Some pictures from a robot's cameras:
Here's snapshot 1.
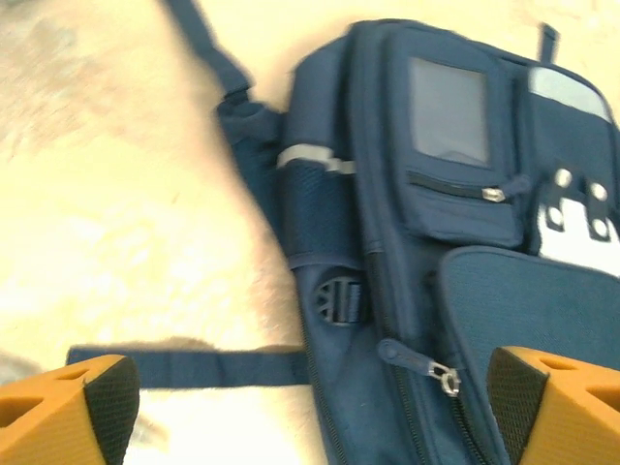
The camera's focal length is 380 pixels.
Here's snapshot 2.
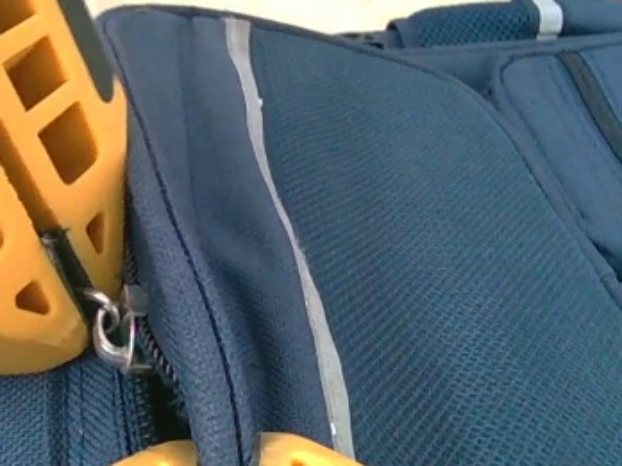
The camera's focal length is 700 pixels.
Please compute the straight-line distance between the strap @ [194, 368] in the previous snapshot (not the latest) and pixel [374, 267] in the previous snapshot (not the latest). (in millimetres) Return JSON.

{"answer_mm": 136}

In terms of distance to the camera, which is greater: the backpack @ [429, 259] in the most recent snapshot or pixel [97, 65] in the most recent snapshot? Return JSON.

{"answer": "backpack @ [429, 259] in the most recent snapshot"}

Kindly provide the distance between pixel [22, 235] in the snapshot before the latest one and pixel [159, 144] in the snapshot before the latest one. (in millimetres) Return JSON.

{"answer_mm": 103}

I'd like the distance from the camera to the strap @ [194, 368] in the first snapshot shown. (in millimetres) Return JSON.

{"answer_mm": 252}

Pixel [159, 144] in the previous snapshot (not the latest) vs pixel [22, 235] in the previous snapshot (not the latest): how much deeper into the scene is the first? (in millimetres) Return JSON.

{"answer_mm": 38}

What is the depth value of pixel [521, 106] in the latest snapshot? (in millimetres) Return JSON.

{"answer_mm": 279}

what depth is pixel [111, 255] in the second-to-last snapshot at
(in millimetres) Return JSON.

{"answer_mm": 249}

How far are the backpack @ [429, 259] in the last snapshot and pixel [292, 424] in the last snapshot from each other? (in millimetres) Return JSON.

{"answer_mm": 74}

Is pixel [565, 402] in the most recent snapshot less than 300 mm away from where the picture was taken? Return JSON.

{"answer": true}

